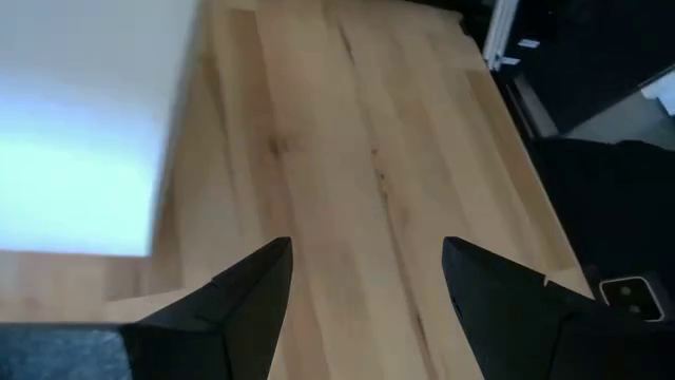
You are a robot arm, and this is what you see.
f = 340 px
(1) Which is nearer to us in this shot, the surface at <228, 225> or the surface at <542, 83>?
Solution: The surface at <228, 225>.
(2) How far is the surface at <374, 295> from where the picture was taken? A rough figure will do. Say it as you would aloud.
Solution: Twenty-seven centimetres.
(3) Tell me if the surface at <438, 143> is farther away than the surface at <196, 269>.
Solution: Yep.
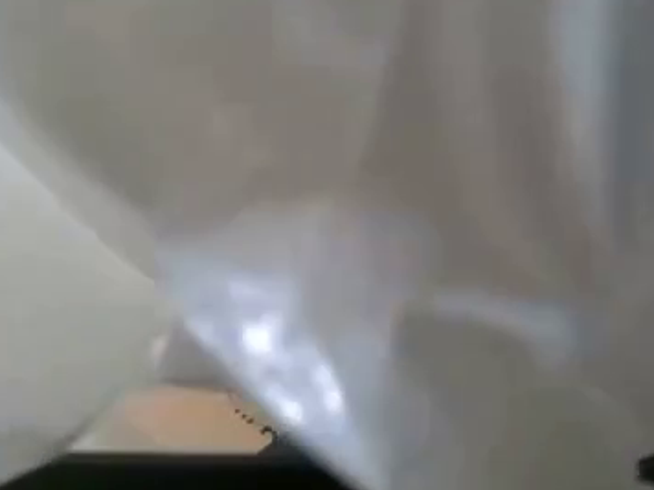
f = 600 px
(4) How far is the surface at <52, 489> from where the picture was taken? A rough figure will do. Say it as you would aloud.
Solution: Four centimetres.
